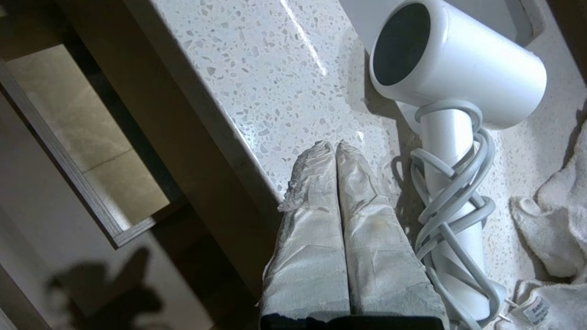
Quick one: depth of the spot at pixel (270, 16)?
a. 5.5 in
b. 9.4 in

b. 9.4 in

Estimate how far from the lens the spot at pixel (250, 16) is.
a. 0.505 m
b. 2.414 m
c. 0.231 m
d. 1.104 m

c. 0.231 m

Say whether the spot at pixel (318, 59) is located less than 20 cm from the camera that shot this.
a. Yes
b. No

b. No

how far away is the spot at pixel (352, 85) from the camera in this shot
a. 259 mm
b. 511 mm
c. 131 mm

a. 259 mm

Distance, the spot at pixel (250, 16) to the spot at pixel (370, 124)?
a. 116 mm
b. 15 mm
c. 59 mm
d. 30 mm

a. 116 mm

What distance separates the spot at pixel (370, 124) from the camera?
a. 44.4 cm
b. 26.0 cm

b. 26.0 cm

